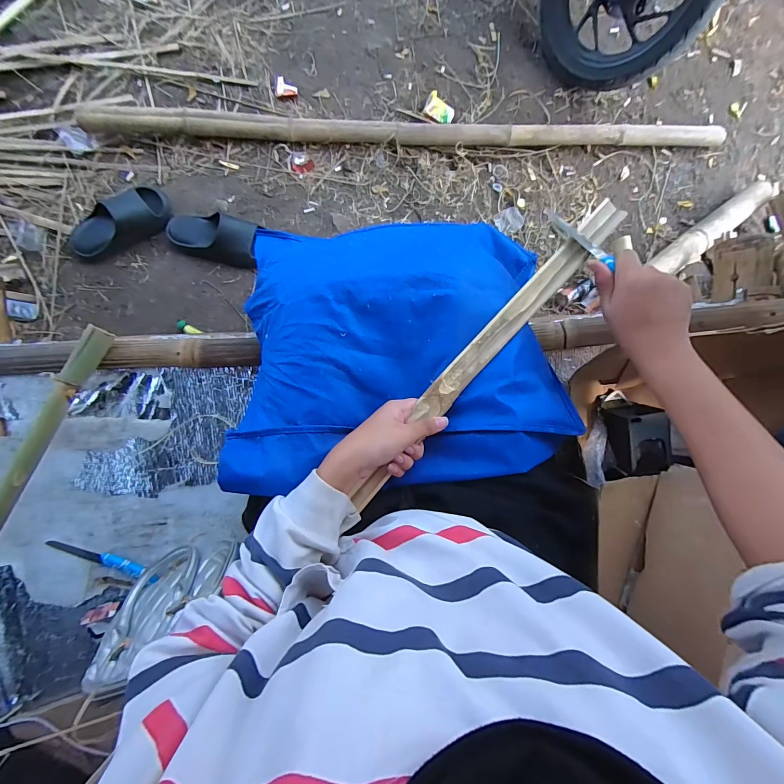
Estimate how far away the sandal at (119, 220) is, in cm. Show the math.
Edges: (67, 246), (167, 199)
Actual size: about 30.5 cm
Size in the image = sqrt((167 - 67)^2 + (246 - 199)^2) = 110 px
Focal length: about 350 px
Distance = focal length * actual size / size in the image = 350 * 30.5 / 110 = 97.0 cm
